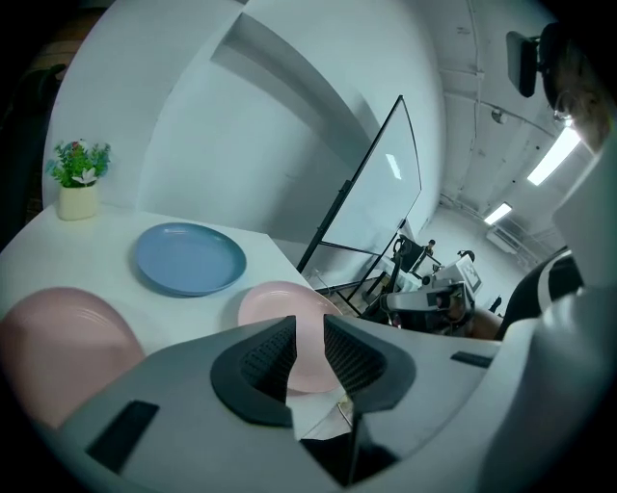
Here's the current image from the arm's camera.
- Looking at this photo, is the black-framed board at (371, 192) or the point at (336, 192) farther from where the picture was taken?
- the point at (336, 192)
- What distance separates the point at (205, 240) from the camera, in millimetres?
- roughly 354 mm
- how about the point at (439, 304), is it farther than 90 mm from the camera
Answer yes or no.
- yes
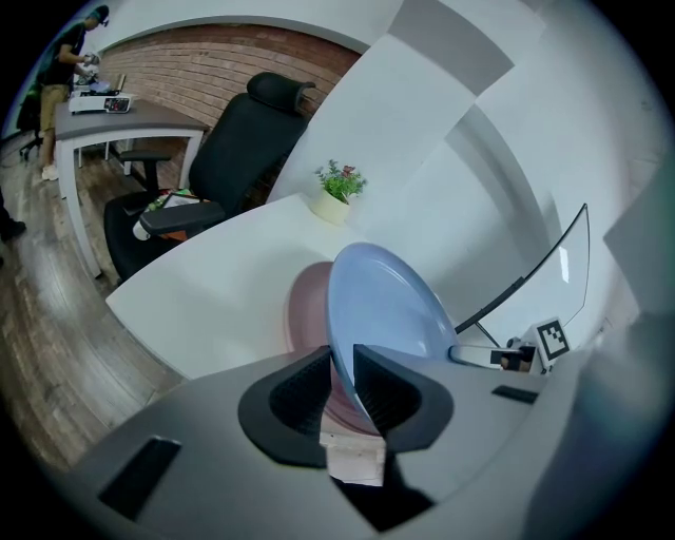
- Looking at this photo, is the point at (369, 284) or the point at (299, 209) farther from where the picture was taken?
- the point at (299, 209)
- What distance separates the point at (268, 255) from the camera, in millimetres?
- roughly 241 mm
- how about the point at (205, 214), is it farther than 250 mm from the camera
Answer yes or no.
- yes
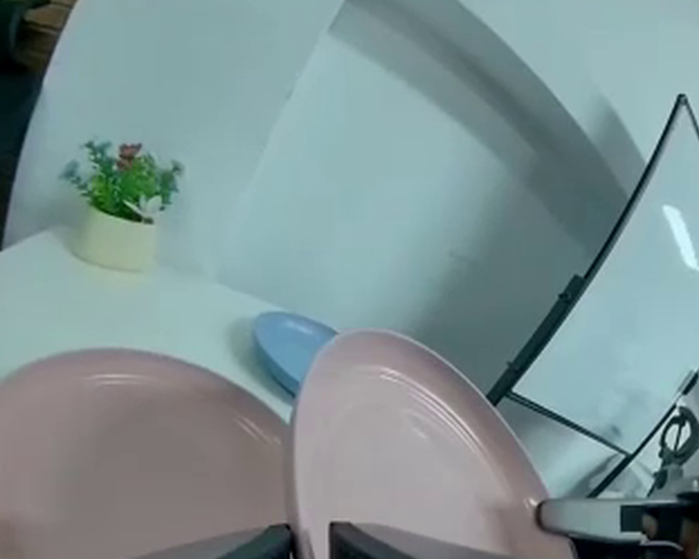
- Looking at this photo, is the point at (70, 93) or the point at (387, 230) farther from where the picture was taken?
- the point at (387, 230)
- What distance separates the pink plate at (419, 463) from the camera, in millimetres?
- roughly 183 mm
- how about the small potted plant at (120, 205), is it farther than 700 mm from the camera
Answer yes or no.
- no
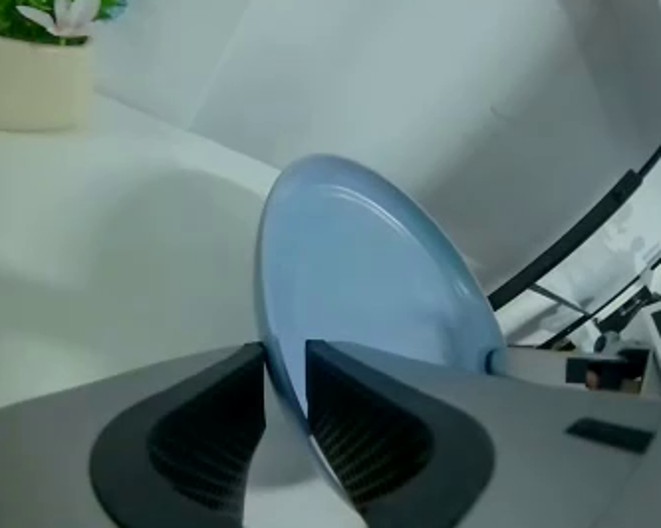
- Looking at this photo, is the point at (227, 288) or the blue plate at (362, 280) farther from where the picture was taken?
- the point at (227, 288)
- What distance separates the small potted plant at (34, 12) from the camera, in millimetres?
- roughly 95 mm
- how about the point at (207, 56), is it farther than 540 mm from the camera
Answer yes or no.
- no
